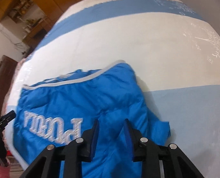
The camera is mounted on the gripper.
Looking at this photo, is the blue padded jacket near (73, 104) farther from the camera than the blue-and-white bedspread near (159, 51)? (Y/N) N.
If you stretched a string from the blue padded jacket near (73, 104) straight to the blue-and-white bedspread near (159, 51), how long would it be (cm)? 22.4 cm.
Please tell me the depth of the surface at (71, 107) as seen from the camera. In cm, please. 16.5 cm.
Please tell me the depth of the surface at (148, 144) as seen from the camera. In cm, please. 6.6 cm.
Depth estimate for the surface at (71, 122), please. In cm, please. 15.3 cm.
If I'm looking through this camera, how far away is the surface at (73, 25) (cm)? 42.9 cm.
